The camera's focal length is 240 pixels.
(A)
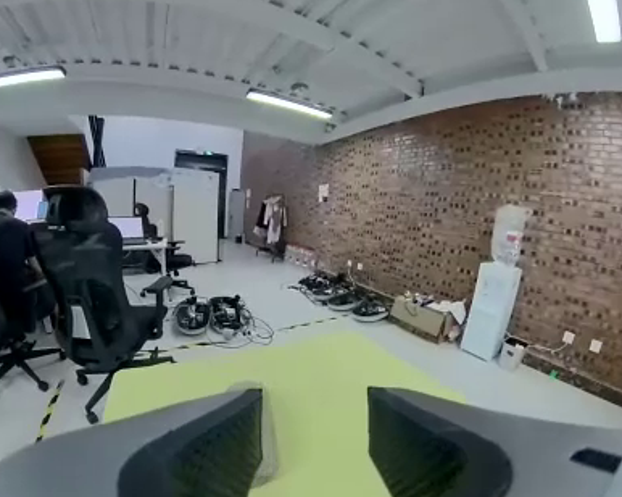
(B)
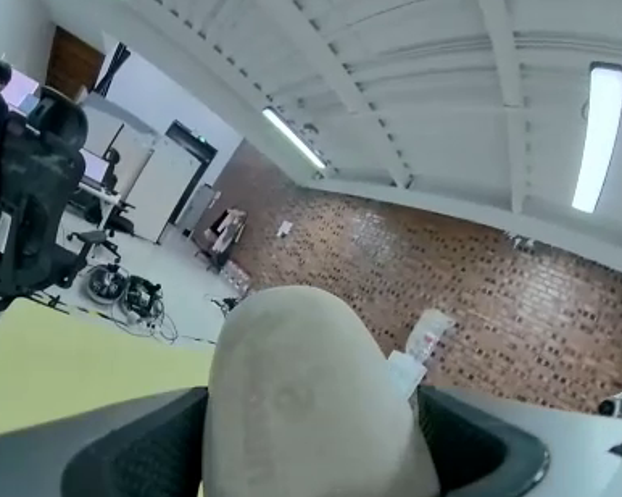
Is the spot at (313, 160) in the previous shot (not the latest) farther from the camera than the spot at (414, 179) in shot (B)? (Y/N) Y
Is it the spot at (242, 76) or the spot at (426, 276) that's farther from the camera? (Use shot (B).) the spot at (242, 76)
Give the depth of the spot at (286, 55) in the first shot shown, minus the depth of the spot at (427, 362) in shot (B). 0.38 m
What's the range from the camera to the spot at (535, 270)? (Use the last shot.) 1.78 m
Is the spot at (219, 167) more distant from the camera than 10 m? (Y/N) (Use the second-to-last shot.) N
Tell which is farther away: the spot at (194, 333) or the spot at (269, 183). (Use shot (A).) the spot at (269, 183)
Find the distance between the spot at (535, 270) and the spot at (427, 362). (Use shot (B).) 1.36 m
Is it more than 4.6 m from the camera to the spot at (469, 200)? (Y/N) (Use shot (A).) N
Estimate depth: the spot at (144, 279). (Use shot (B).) 2.04 m
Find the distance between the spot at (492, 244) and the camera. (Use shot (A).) 1.83 m
